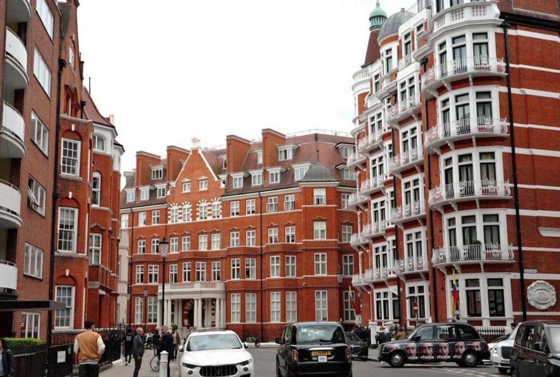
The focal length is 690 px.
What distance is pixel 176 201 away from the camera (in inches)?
2966

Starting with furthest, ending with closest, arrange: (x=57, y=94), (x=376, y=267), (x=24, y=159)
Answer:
(x=376, y=267) → (x=57, y=94) → (x=24, y=159)

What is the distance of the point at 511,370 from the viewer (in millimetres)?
15743

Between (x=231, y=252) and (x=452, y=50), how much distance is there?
36.7 meters

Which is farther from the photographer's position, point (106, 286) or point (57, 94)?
point (106, 286)

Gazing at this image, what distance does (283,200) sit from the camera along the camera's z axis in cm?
6793

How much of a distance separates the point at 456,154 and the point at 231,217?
1470 inches

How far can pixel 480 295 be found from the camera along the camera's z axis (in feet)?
115

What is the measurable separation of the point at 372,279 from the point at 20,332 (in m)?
28.2

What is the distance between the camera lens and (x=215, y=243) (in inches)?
2807

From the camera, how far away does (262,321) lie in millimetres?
65160

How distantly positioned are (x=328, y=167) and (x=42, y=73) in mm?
44285

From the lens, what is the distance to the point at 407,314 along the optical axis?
42.7m

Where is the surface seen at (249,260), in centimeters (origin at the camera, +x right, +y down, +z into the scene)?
(-306, 713, 6780)

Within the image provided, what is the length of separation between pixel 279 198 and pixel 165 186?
16353 millimetres

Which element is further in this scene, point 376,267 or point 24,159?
point 376,267

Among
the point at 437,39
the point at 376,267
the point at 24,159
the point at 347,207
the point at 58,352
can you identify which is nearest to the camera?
the point at 58,352

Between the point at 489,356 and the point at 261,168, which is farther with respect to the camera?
the point at 261,168

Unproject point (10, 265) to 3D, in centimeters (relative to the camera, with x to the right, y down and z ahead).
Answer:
(-898, 257, 2270)

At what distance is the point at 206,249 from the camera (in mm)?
71590

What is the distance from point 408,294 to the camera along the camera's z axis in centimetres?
4262

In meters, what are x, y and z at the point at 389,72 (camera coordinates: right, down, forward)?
(7.56, -8.01, 47.74)

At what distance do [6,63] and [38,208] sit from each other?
22.8ft
